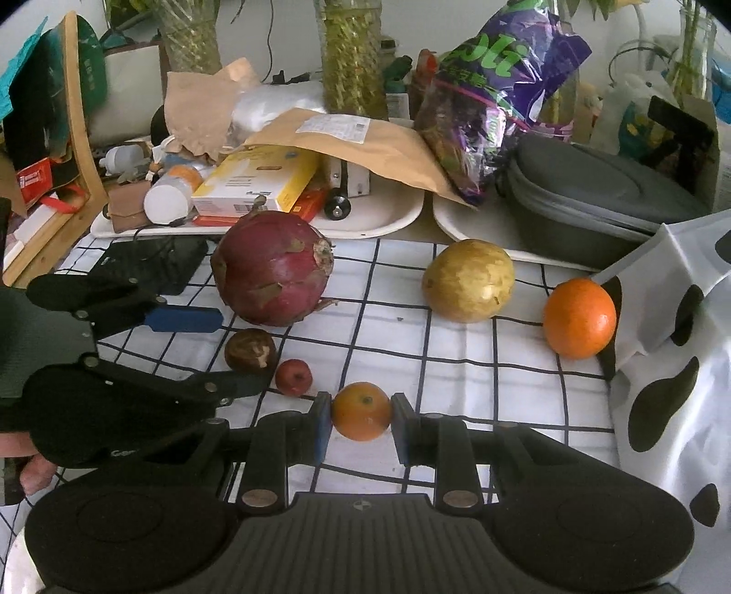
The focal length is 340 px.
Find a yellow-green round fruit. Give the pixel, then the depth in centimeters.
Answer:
[468,282], 19.3 centimeters

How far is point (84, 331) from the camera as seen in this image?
0.131m

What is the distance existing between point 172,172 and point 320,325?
0.808 feet

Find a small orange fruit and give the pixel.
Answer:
(360, 411)

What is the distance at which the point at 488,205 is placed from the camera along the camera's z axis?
0.278 metres

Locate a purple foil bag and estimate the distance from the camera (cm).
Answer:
[492,105], 23.1 cm

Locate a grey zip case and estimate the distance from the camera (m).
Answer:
(593, 202), 0.187 m

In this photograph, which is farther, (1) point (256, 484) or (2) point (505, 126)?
(2) point (505, 126)

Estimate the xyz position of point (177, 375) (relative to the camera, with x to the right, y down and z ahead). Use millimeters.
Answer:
(-129, 40, 213)

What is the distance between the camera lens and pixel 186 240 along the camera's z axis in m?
0.297

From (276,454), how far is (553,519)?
60mm

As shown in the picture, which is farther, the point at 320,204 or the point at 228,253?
the point at 320,204

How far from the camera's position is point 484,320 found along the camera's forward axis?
0.735 ft

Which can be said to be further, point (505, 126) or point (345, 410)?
point (505, 126)

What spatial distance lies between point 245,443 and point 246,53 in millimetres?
1039

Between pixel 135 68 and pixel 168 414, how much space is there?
96.4 cm

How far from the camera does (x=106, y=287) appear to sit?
16.7 centimetres

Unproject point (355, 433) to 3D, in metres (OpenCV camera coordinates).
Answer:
(-0.002, 0.044, 0.126)

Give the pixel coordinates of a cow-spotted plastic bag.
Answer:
[675, 367]

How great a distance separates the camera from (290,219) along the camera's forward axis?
0.203 meters

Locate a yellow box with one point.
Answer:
(254, 183)

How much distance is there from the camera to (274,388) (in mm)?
204

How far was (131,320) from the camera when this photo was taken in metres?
0.178
